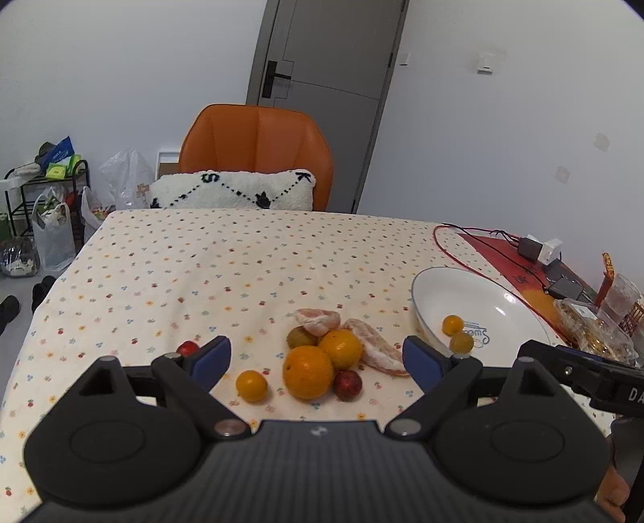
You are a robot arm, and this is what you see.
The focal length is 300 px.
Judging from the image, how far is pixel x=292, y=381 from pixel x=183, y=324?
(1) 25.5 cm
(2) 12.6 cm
(2) 12.6 cm
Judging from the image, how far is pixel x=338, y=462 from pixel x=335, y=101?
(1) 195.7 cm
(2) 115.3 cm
(1) 195.7 cm
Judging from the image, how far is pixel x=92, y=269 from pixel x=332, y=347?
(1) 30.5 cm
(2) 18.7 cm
(1) 30.5 cm
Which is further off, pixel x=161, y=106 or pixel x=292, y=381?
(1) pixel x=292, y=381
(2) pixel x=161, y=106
(2) pixel x=161, y=106
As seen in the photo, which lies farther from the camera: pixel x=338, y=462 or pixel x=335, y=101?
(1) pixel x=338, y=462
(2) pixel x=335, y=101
(2) pixel x=335, y=101
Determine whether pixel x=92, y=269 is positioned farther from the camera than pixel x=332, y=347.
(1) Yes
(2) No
(1) Yes
